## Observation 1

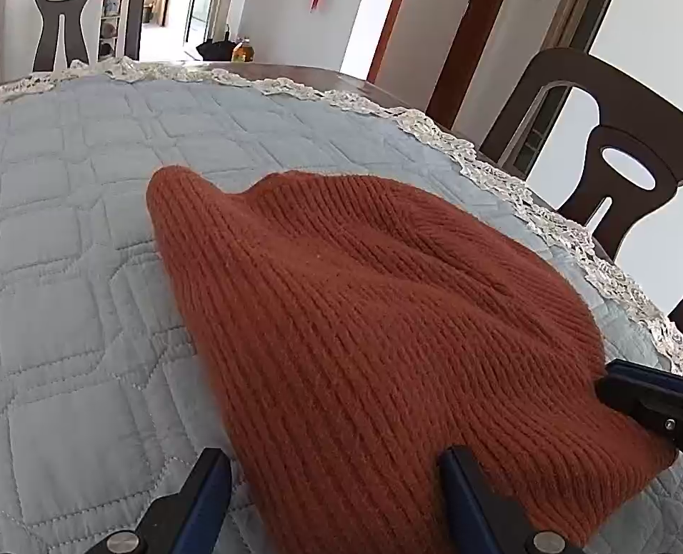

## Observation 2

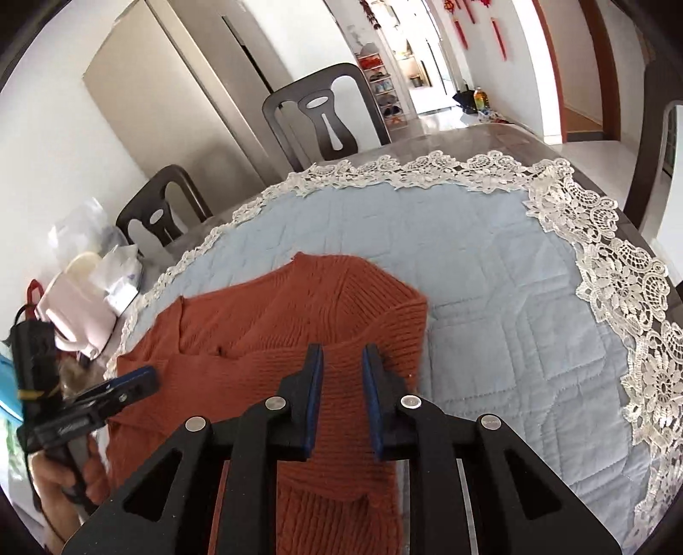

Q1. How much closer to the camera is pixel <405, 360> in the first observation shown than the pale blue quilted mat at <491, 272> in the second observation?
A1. 2.6 centimeters

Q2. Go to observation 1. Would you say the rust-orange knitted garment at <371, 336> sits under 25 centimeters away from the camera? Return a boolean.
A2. true

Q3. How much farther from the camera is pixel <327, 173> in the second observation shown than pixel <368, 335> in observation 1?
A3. 25.1 centimeters

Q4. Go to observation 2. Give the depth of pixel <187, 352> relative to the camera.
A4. 22.7 centimeters

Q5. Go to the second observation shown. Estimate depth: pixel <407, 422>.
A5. 7.0 centimeters

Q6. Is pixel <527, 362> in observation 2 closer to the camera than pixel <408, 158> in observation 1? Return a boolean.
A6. true

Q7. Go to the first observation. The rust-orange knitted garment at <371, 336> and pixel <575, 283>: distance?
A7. 23.3 centimeters

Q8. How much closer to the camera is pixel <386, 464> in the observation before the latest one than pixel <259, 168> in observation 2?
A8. 83.0 centimeters

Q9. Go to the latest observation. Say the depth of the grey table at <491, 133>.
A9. 28.7 centimeters

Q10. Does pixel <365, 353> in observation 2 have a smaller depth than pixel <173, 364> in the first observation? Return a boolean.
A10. true

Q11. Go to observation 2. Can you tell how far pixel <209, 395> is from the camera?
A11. 17.2 centimeters

